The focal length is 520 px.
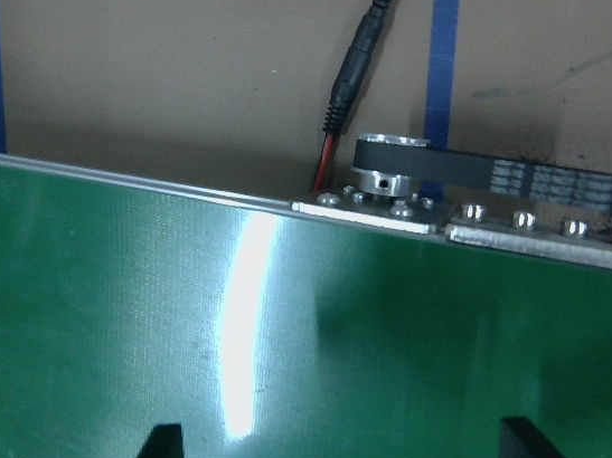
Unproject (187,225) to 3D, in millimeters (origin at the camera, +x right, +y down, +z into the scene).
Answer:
(-42, -1, 185)

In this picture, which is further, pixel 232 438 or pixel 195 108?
pixel 195 108

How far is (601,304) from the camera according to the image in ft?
0.472

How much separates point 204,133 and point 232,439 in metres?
0.140

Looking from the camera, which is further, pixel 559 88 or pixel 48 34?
pixel 48 34

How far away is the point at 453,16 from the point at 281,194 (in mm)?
105

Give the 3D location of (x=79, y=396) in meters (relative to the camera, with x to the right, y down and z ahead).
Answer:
(-0.095, 0.071, 0.216)

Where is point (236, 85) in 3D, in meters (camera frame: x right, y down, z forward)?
(-0.032, -0.067, 0.242)

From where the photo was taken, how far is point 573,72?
0.197m

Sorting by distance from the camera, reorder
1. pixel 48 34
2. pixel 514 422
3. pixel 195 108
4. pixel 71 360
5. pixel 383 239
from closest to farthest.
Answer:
pixel 514 422, pixel 383 239, pixel 71 360, pixel 195 108, pixel 48 34

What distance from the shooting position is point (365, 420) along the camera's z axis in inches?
6.86

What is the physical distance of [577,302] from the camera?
146 mm

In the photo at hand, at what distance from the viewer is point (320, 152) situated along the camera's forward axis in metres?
0.234

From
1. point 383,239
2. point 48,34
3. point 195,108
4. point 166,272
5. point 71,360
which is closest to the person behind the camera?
point 383,239

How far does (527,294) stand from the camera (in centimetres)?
15.0

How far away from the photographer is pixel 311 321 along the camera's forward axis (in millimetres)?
175

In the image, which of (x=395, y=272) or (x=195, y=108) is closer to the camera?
(x=395, y=272)

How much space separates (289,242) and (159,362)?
0.244 ft

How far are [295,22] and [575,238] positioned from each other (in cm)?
14.8

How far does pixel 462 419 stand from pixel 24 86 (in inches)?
10.83

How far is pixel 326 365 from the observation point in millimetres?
176

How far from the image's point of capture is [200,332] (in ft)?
0.625

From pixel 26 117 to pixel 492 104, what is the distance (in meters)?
0.243
